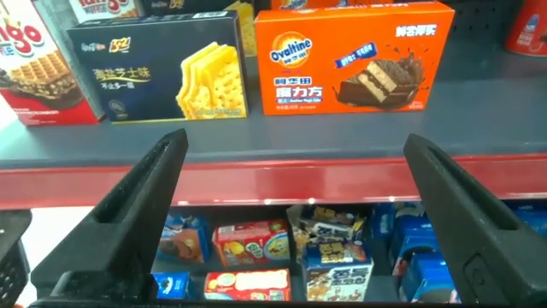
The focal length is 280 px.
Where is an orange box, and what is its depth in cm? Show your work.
Pixel: (355, 56)
Edge pixels: (258, 63), (441, 55)
Size in pixels = sqrt((441 - 258)**2 + (63 - 55)**2) = 183 px
Real size ~ 17.5 cm
Depth = focal length * real size / size in pixels = 280 * 17.5 / 183 = 26.8 cm
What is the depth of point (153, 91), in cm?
29.7
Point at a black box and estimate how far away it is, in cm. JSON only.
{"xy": [158, 69], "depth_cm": 28.1}
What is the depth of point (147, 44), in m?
0.27
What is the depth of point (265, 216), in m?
0.62
